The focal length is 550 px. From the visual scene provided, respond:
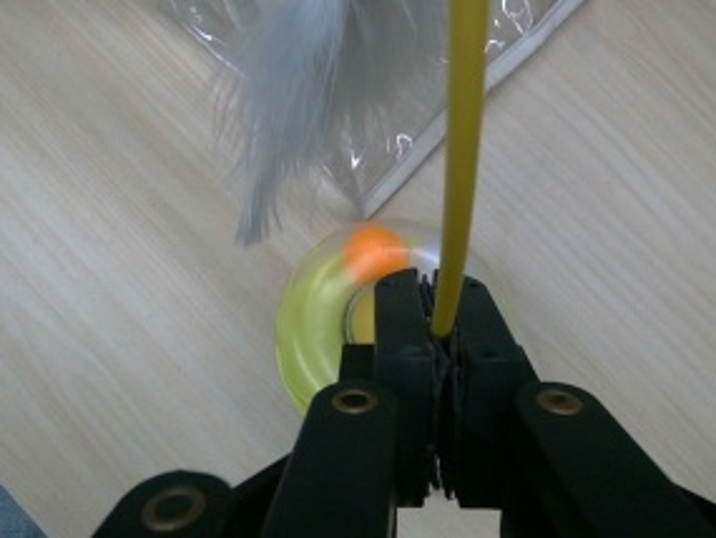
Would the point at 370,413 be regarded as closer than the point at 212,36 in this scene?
Yes

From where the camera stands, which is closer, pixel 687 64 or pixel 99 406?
pixel 99 406

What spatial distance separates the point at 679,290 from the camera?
0.981 ft

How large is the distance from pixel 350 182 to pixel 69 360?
0.179m

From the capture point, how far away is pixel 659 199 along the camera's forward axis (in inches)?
12.02

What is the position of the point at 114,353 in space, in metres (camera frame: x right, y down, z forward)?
(-0.130, 0.045, 0.296)

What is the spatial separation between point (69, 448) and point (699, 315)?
351 mm

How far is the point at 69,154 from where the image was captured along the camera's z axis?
0.308 meters

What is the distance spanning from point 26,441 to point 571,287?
11.98 inches

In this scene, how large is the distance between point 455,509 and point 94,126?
0.288 meters

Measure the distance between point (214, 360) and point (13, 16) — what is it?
0.227 metres

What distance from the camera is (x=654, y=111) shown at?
1.022 ft

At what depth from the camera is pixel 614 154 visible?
308mm

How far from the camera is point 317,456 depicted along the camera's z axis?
64mm

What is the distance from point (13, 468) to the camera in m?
0.289

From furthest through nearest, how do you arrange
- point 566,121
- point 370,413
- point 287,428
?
point 566,121 > point 287,428 > point 370,413

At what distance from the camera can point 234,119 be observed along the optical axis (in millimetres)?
310

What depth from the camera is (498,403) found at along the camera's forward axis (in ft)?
0.259

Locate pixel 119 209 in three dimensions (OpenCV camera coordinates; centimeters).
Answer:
(-13.0, -3.2, 30.5)

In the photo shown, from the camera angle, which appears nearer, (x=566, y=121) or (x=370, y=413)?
(x=370, y=413)

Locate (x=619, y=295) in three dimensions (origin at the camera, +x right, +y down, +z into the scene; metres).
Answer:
(0.146, 0.015, 0.299)

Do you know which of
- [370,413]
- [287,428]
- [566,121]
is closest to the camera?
[370,413]

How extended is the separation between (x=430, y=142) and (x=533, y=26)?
0.093m
